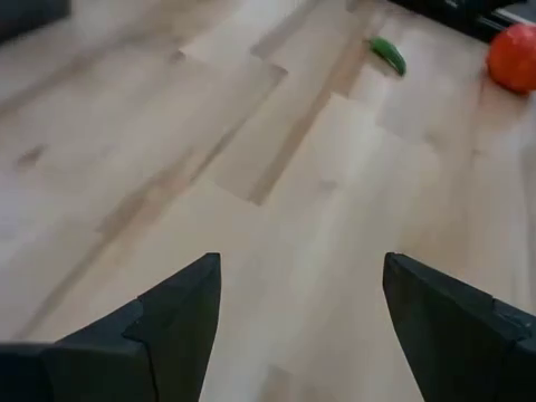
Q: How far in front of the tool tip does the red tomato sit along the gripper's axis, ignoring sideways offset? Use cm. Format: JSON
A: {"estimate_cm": 31.0}
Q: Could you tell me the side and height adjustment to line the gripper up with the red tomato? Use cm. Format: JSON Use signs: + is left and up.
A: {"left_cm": -26.2, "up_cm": 7.6}
